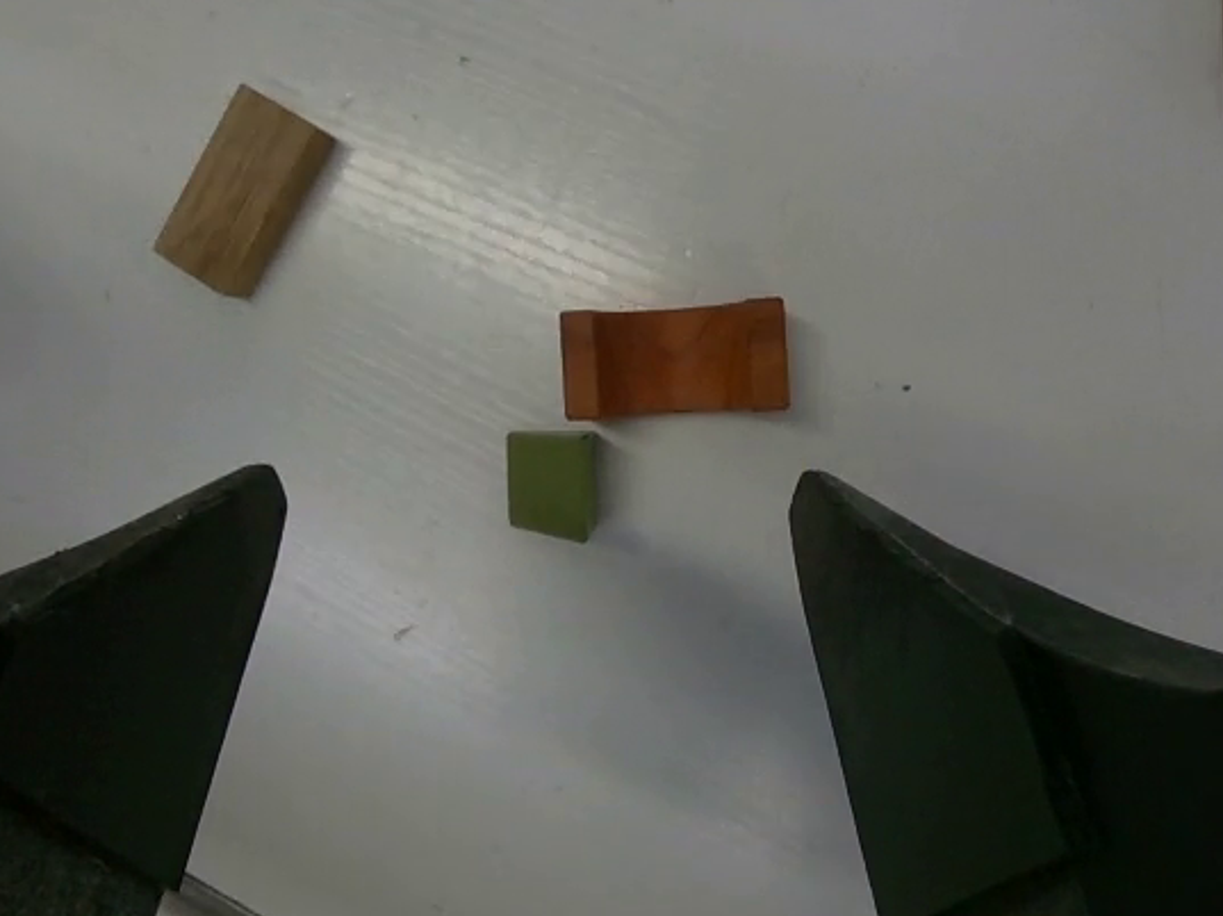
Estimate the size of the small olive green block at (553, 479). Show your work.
True size: about 2.9 cm
Opposite edges: (553, 434), (553, 534)
Size in the image = 534 - 434 = 100 px
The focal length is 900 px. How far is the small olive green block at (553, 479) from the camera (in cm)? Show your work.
Depth = focal length * true size / size in the image = 900 * 2.9 / 100 = 26.1 cm
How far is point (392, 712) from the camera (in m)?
0.28
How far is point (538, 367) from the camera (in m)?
0.27
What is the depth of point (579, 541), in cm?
25.4
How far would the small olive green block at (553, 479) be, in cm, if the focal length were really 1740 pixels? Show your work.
Depth = focal length * true size / size in the image = 1740 * 2.9 / 100 = 50.5 cm
